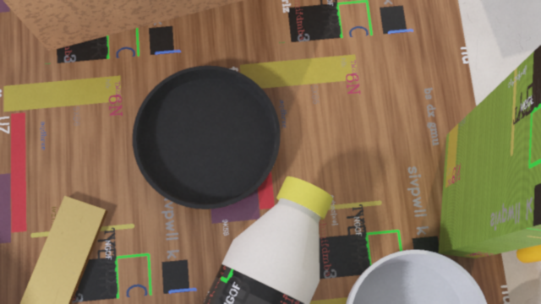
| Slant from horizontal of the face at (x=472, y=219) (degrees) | 90 |
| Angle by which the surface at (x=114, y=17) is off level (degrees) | 90 |
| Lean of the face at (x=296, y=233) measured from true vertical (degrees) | 62 |
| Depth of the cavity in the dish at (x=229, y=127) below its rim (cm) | 1.0 |
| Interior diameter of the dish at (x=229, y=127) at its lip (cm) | 8.6 |
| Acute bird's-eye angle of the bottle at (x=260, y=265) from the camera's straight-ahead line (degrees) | 27 |
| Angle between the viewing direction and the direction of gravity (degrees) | 13 |
